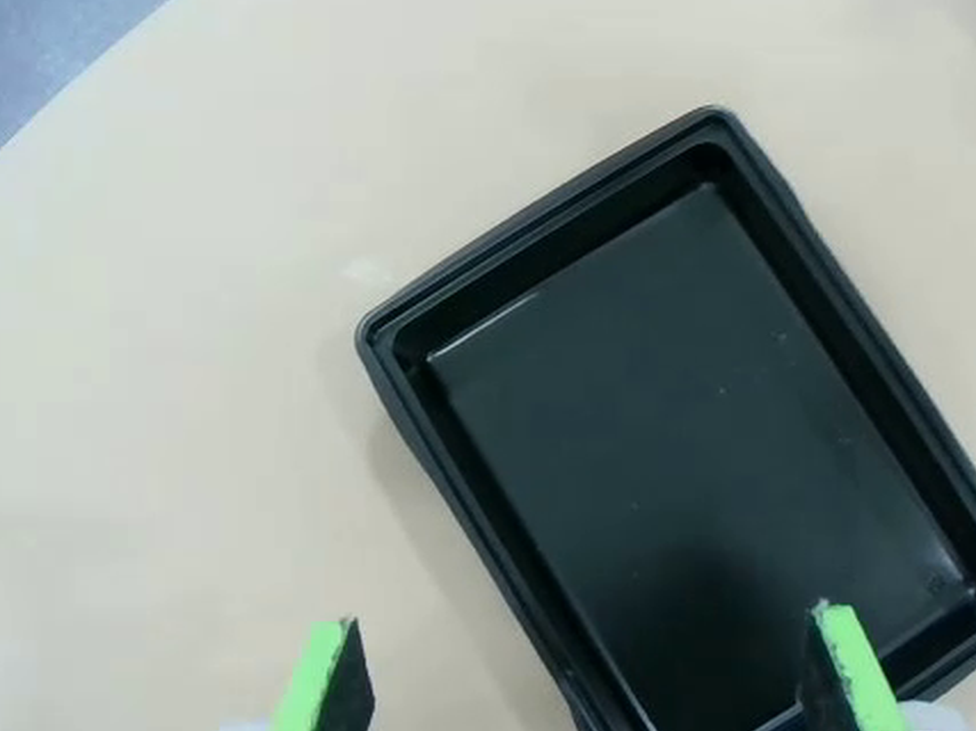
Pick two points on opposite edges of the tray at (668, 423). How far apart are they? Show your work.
Physical size ≈ 13.4 cm
Opposite edges: (506, 595), (893, 352)
Size in the image = √((893 − 506)² + (595 − 352)²) = 457 px
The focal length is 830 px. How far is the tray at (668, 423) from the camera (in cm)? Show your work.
Distance from the camera = focal length × physical size / size in the image = 830 × 13.4 / 457 = 24.3 cm
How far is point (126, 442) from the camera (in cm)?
28.7
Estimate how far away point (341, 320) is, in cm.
28.5
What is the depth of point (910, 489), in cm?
25.1
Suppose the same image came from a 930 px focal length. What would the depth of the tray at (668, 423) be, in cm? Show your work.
Distance from the camera = focal length × physical size / size in the image = 930 × 13.4 / 457 = 27.3 cm
